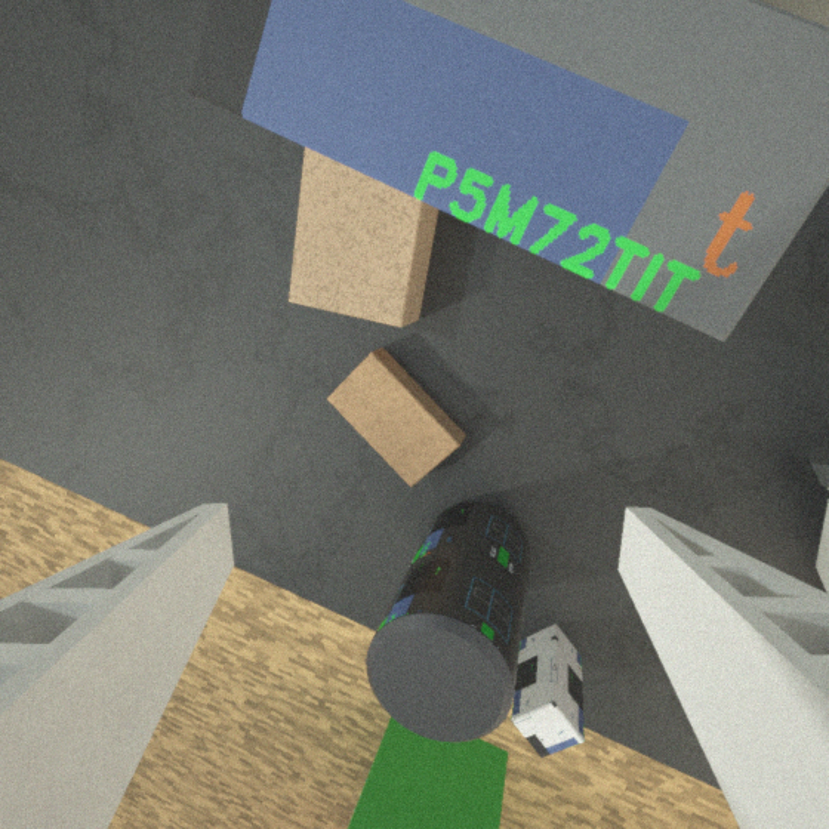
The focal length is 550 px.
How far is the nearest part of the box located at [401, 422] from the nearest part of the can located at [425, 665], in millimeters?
26
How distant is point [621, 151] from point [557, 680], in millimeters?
296
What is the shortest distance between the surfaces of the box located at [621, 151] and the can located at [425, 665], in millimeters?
144
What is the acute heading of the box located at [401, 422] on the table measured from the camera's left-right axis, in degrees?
45
